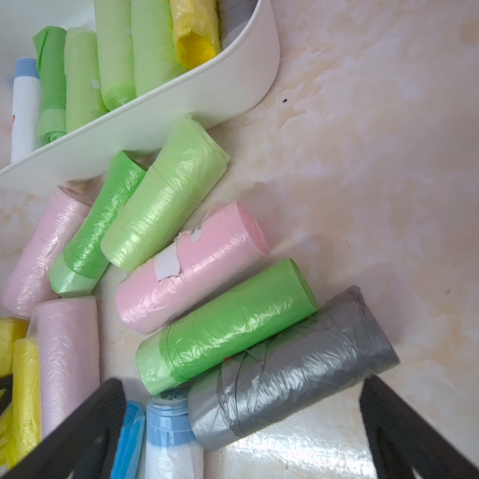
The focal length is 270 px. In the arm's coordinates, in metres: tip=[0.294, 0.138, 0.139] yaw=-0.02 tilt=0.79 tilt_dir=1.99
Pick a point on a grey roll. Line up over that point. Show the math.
Grey roll: at (294, 365)
Spot straight below the gripper: (292, 355)
Gap right in the picture ≈ 0.002 m
Gap up in the picture ≈ -0.005 m
Picture right, in the arm's axes = (cos(yaw), sin(yaw)) = (cos(-0.02), sin(-0.02)) = (1.000, -0.020)
Picture up, in the arm's axes = (-sin(yaw), cos(yaw)) = (0.020, 1.000)
Move = gap right × picture right + gap up × picture up = 0.002 × (1.000, -0.020) + (-0.005) × (0.020, 1.000) = (0.002, -0.005) m
Target = tip + move = (0.294, 0.138) + (0.002, -0.005) = (0.296, 0.133) m
Length of the move = √(0.002² + (-0.005)²) = 0.005 m
Lined up before moving (within 0.02 m)? 0.005 < 0.02, so yes
